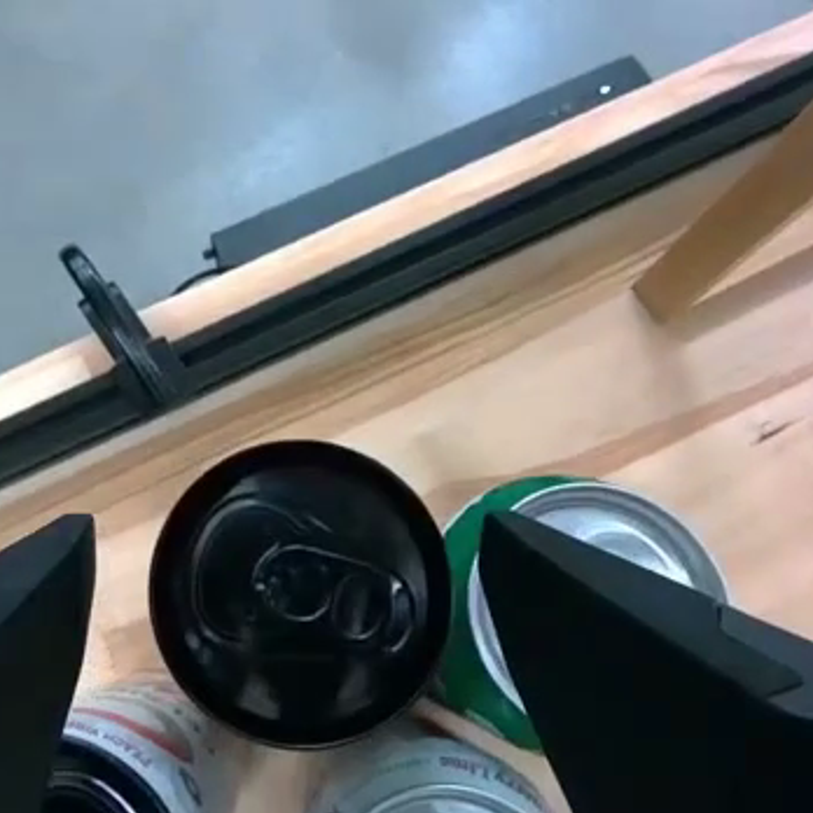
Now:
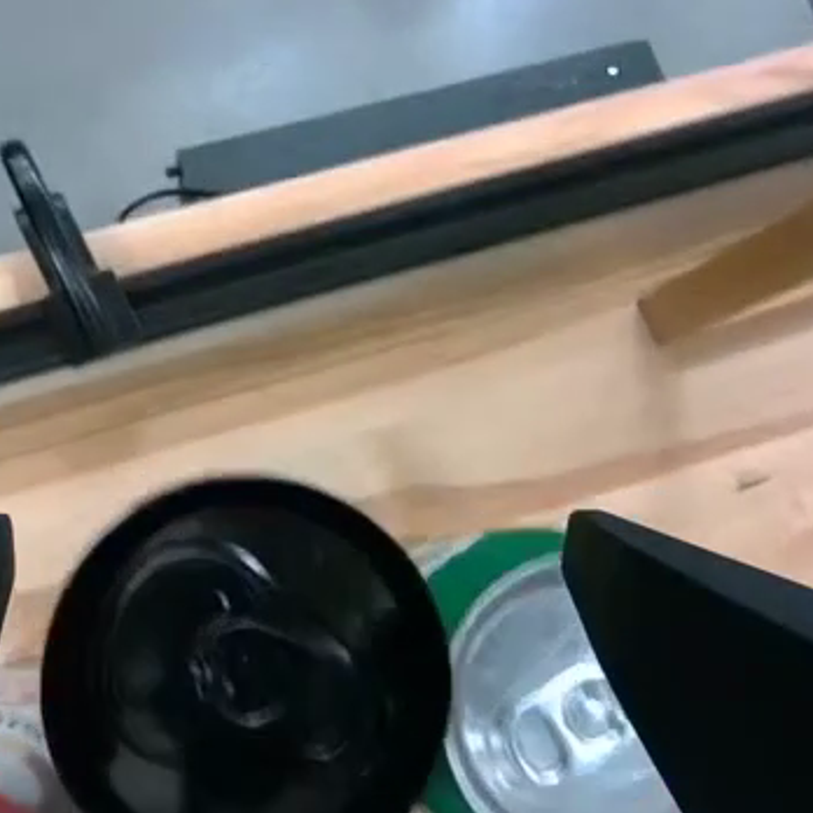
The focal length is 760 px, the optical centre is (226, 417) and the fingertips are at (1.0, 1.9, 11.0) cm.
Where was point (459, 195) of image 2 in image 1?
[449, 224]
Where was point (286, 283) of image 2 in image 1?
[313, 324]
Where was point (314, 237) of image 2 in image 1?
[330, 281]
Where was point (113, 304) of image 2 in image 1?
[169, 365]
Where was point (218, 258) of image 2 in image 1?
[251, 312]
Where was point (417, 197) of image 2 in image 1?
[412, 233]
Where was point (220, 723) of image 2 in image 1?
[282, 621]
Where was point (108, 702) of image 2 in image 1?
[199, 620]
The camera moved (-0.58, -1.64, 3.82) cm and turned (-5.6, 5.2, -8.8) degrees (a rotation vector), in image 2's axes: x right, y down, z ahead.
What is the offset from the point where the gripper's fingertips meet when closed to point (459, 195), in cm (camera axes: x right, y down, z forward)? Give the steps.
In image 1: (449, 224)
Lens distortion: small
With the camera's turn undone = (449, 224) rotated by (5.6, -5.2, 8.8) degrees = (414, 180)
Parallax in x = 414 - 459 = -45 px
Pixels from centre = 414 - 226 = 188 px
Depth = (focal length · move right - pixels from centre · move ahead) / parallax = (760 · (-0.58) - 188 · 3.82) / (-45) = (-440.8 - 718.16) / (-45) = -1158.96 / (-45) = 25.8 cm
Right of the camera = (x - centre x) · depth / focal length = (459 - 226) · 25.8 / 760 = 7.9 cm
Down from the camera = (y - centre y) · depth / focal length = (195 - 417) · 25.8 / 760 = -7.5 cm
Offset = (right, down, depth) - fingertips = (7.9, -7.5, 25.8) - (1.0, 1.9, 11.0) = (6.9, -9.4, 14.8) cm
Between the fingers? no
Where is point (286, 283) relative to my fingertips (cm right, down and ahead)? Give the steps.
In image 1: (313, 324)
Lens distortion: small
With the camera's turn undone = (313, 324) rotated by (5.6, -5.2, 8.8) degrees = (264, 258)
Parallax in y = 258 - 283 = -25 px
Pixels from centre = 258 - 417 = -159 px
Depth = (focal length · move down - pixels from centre · move ahead) / parallax = (760 · (-1.64) - (-159) · 3.82) / (-25) = (-1246.4 - (-607.38)) / (-25) = -639.02 / (-25) = 25.6 cm
Right of the camera = (x - centre x) · depth / focal length = (286 - 226) · 25.6 / 760 = 2.0 cm
Down from the camera = (y - centre y) · depth / focal length = (283 - 417) · 25.6 / 760 = -4.5 cm
Offset = (right, down, depth) - fingertips = (2.0, -4.5, 25.6) - (1.0, 1.9, 11.0) = (1.0, -6.4, 14.6) cm
Between the fingers? no
